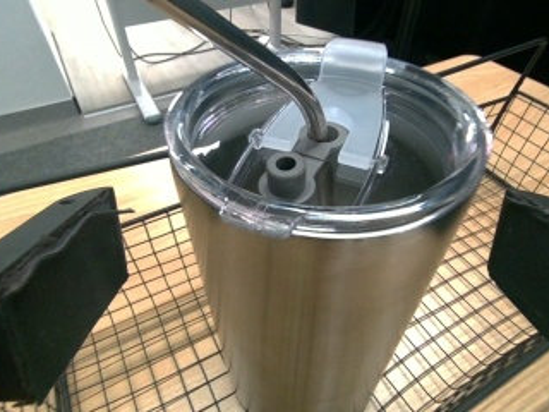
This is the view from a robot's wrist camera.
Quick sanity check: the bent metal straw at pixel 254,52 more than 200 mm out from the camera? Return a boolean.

false

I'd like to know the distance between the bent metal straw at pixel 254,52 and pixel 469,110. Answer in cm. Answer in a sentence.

Going straight from the bent metal straw at pixel 254,52 to pixel 469,110 covers 6.0 cm.

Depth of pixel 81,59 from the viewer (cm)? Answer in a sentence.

Pixel 81,59 sits 186.5 cm from the camera.

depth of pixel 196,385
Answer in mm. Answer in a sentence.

Pixel 196,385 has a depth from the camera of 211 mm.

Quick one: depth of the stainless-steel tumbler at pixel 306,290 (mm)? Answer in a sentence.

The camera is separated from the stainless-steel tumbler at pixel 306,290 by 87 mm.

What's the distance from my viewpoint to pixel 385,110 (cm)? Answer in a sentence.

Measured from the camera, pixel 385,110 is 11.7 cm away.

